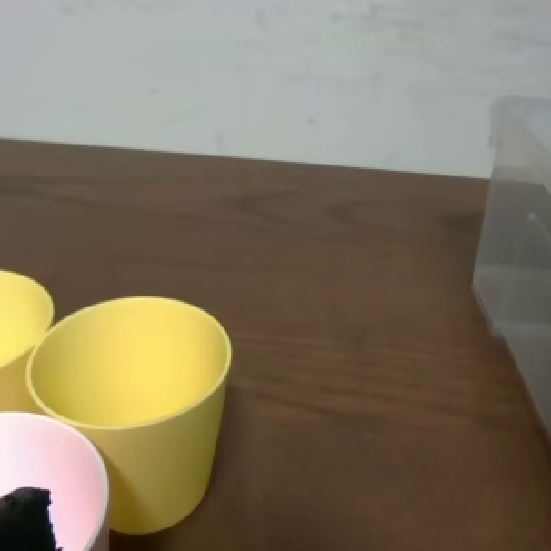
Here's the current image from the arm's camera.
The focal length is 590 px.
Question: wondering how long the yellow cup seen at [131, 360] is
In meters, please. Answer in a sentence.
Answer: From one end to the other, the yellow cup seen at [131, 360] is roughly 0.095 metres.

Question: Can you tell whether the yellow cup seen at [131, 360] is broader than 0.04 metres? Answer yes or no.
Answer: yes

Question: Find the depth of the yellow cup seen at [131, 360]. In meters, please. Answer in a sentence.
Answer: The distance between the lens and the yellow cup seen at [131, 360] is 0.274 metres.

